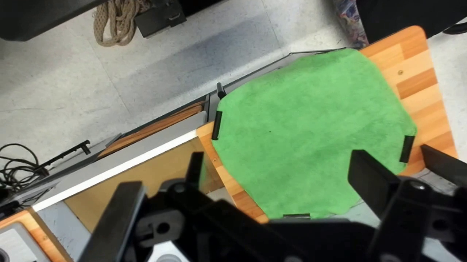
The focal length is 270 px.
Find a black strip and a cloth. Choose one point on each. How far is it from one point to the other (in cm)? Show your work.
Black strip: pixel (409, 138), depth: about 42.9 cm
Cloth: pixel (316, 110), depth: about 41.8 cm
Gap across the image: about 15.8 cm
Depth gap = 42.9 - 41.8 = 1.1 cm
Distance = sqrt(gap across the image^2 + depth gap^2) = sqrt(15.8^2 + 1.1^2) = 15.8 cm
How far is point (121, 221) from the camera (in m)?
0.092
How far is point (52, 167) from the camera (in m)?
1.018
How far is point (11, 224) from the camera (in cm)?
48.2
